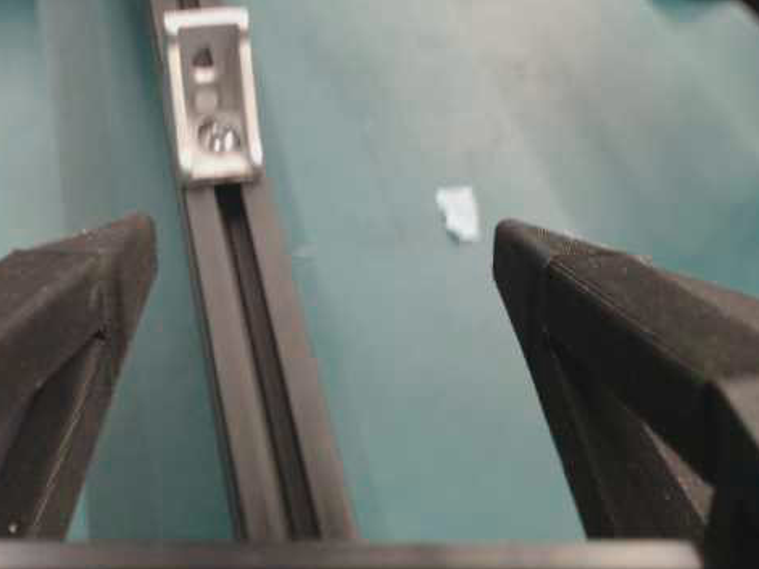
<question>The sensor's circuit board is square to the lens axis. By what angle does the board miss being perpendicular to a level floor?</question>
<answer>51°.</answer>
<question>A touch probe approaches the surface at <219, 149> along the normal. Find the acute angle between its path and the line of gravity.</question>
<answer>6°.</answer>
